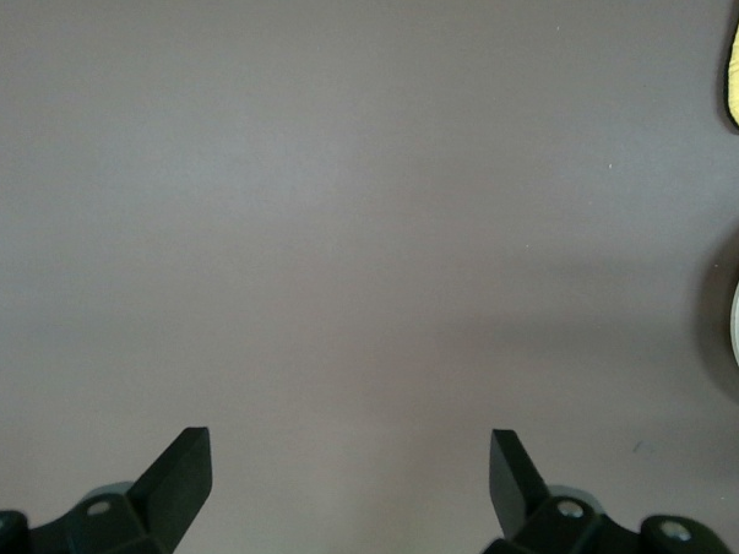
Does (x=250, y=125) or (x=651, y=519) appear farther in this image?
(x=250, y=125)

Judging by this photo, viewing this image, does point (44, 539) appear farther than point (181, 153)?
No

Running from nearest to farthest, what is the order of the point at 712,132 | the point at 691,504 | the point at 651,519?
the point at 651,519 → the point at 712,132 → the point at 691,504

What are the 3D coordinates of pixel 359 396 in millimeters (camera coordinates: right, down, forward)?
(-13, 165, 656)

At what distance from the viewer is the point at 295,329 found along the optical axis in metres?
0.650

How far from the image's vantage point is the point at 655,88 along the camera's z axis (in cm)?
57.1

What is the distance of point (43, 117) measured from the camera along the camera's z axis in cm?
63.8

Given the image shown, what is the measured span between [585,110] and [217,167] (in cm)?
47.4

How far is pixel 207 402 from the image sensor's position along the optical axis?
0.676 m

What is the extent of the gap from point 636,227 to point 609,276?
7.0cm

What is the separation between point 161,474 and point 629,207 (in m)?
0.623

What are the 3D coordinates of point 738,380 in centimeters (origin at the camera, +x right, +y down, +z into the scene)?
(48.8, 13.7, 61.1)

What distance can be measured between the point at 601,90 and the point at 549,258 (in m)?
0.215

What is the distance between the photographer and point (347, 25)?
590mm

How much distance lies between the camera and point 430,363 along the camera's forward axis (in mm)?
641

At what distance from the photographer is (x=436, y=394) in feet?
2.122

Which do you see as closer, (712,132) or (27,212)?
(712,132)

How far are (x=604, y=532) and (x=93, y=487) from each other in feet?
2.649

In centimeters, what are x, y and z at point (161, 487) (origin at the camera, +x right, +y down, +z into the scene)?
(-5.2, 5.2, 11.8)

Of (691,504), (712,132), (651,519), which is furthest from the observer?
(691,504)

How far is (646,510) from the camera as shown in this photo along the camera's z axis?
2.116 feet

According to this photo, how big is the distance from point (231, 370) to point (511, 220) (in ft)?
1.417

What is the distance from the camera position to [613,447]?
0.637 meters
